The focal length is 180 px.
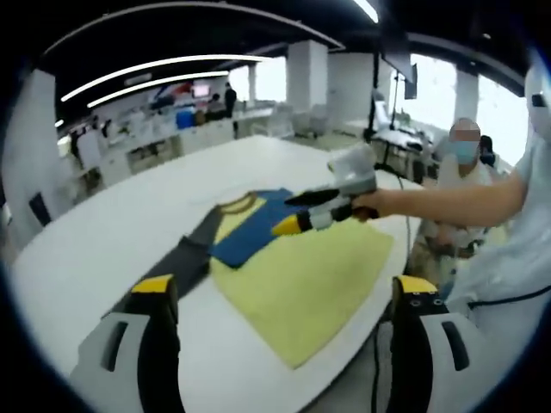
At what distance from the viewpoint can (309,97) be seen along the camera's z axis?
3.845m

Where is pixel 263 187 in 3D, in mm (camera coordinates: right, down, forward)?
(-67, -49, 641)

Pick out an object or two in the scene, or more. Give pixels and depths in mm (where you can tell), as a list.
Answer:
- brown collar [241, 204]: 539 mm
- seated person [461, 172]
- blue sleeve [250, 232]: 437 mm
- white table [103, 241]
- grey sleeve [185, 254]: 369 mm

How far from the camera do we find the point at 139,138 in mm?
1638

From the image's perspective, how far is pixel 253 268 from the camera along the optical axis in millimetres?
348

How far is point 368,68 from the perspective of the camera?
11.362 ft

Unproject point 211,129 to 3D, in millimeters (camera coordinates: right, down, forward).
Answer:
(-978, -978, 2230)

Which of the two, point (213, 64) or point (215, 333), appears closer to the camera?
point (215, 333)

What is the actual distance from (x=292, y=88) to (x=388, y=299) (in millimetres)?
4872

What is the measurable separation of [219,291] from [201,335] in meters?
0.097

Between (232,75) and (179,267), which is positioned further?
(232,75)

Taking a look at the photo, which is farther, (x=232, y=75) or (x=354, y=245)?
(x=232, y=75)

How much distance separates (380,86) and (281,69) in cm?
338.8

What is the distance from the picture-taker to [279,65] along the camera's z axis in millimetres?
5047

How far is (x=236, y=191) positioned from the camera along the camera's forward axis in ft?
2.016

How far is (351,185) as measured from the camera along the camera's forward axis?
0.256 metres

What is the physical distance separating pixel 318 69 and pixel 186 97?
16.405 feet

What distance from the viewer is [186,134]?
6.646 feet
